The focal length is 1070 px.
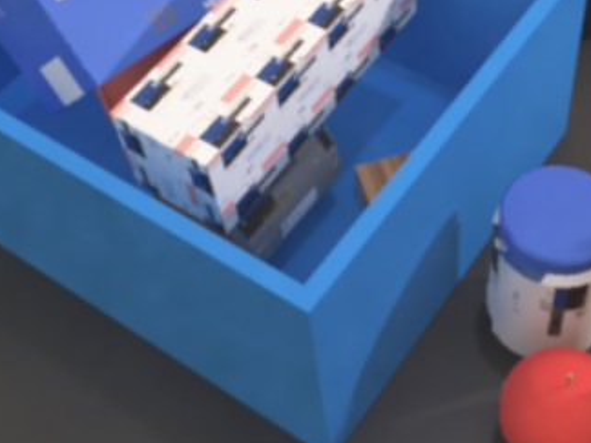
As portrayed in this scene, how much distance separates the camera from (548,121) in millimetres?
728

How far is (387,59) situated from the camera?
0.835 m

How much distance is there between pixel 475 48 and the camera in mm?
759

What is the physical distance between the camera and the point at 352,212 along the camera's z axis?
2.474ft

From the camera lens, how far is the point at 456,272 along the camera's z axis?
0.705m

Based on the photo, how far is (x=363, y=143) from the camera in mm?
789

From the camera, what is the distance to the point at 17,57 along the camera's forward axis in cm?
69.2

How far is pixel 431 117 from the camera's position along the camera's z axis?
0.797m

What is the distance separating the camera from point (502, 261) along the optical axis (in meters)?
0.618
